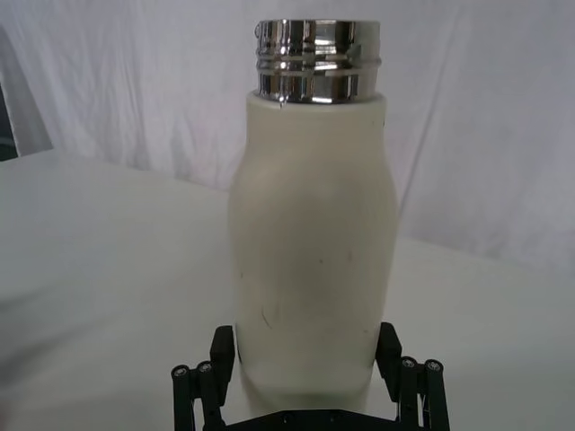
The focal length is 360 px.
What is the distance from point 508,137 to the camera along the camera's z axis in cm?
39.2

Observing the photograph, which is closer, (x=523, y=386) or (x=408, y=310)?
(x=523, y=386)

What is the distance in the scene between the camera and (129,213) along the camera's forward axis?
493 mm

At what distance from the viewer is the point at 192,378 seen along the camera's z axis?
144 millimetres

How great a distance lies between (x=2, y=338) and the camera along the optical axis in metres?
0.290

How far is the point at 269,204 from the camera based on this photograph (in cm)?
12.4

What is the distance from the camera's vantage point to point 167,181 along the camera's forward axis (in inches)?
23.49

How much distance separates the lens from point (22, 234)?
0.439 metres

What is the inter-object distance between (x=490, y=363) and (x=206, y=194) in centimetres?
42.9

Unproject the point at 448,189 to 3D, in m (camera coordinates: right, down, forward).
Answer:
(0.199, -0.041, 0.445)

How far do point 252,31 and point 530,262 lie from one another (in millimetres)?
475

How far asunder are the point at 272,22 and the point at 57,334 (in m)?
0.309

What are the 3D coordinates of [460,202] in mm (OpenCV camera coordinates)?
(214, -24, 445)

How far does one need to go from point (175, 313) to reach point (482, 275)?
0.314 meters

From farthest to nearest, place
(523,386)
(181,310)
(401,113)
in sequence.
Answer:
1. (401,113)
2. (181,310)
3. (523,386)

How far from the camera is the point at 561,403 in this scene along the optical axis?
243 mm

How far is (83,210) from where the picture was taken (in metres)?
0.500

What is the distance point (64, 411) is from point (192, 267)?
0.173 m

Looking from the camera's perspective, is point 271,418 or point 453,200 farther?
point 453,200

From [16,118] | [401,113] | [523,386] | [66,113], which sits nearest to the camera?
[523,386]

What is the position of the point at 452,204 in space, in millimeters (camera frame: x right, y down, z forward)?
(206, -22, 450)

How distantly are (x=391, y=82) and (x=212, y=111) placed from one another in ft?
0.955

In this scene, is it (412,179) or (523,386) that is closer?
(523,386)
